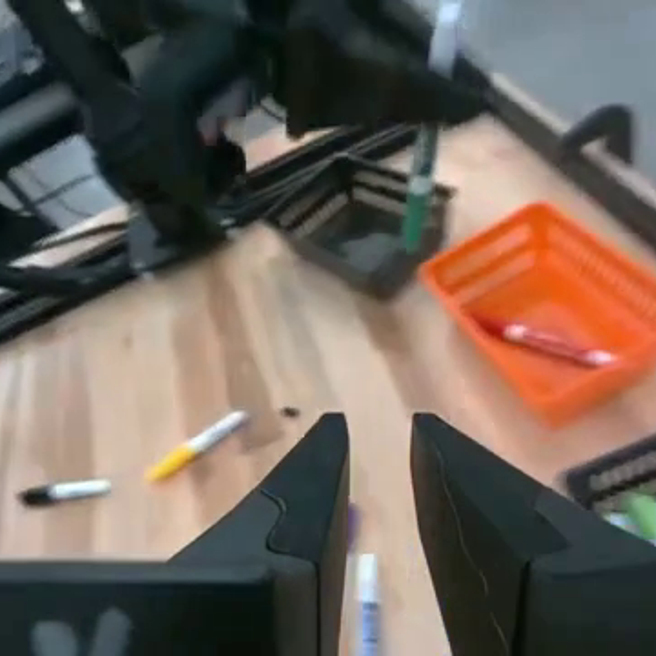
Quick check: width of the basket at pixel x=531, y=274? A rough figure will do. Tell me briefly.
Looks like 152 mm.
Which is farther out, the blue marker at pixel x=365, y=565 or the basket at pixel x=531, y=274? Tell me briefly.
The basket is the farther one.
How far is the blue marker at pixel x=365, y=565 from the basket at pixel x=531, y=274? A rough figure will do. Tell me briefly.
Straight line: 259 mm.
